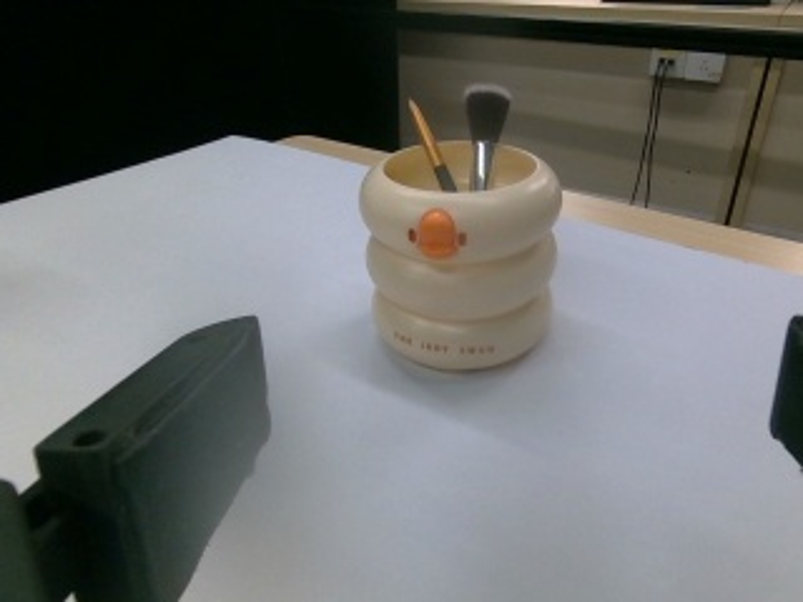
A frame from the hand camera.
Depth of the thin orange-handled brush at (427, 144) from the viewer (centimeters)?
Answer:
Approximately 29.9 cm
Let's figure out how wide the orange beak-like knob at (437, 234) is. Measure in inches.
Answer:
Approximately 0.8 in
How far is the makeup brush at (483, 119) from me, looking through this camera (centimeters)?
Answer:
Approximately 29.2 cm
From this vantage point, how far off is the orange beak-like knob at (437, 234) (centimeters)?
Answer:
Approximately 23.8 cm
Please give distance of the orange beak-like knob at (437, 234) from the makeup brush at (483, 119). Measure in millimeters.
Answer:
Approximately 90 mm
